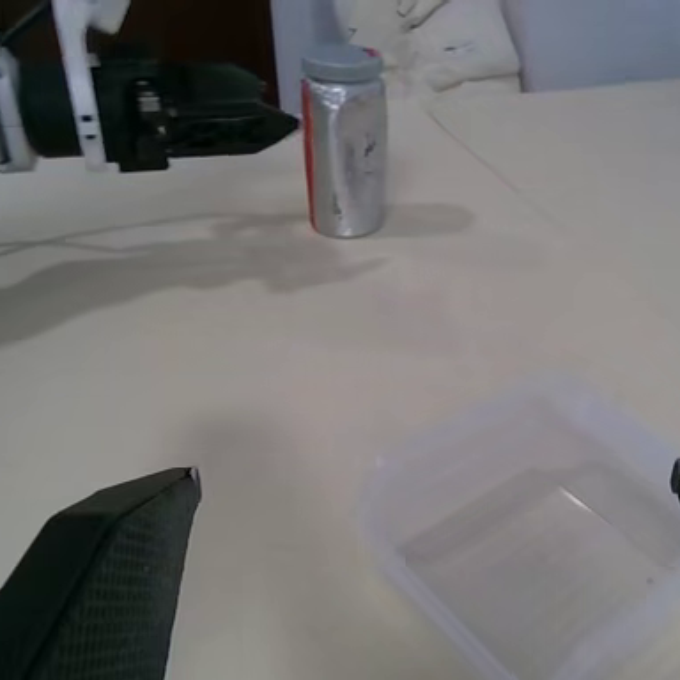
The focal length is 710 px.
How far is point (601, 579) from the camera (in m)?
0.253
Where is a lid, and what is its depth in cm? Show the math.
Location: (333, 62)
Edge pixels: (303, 63), (381, 63)
Size in pixels = 381 − 303 = 78 px
Real size ≈ 4.4 cm
Distance from the camera = focal length × real size ÷ size in pixels = 710 × 4.4 ÷ 78 = 40.1 cm
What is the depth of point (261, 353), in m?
0.361
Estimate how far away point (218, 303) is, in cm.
39.6
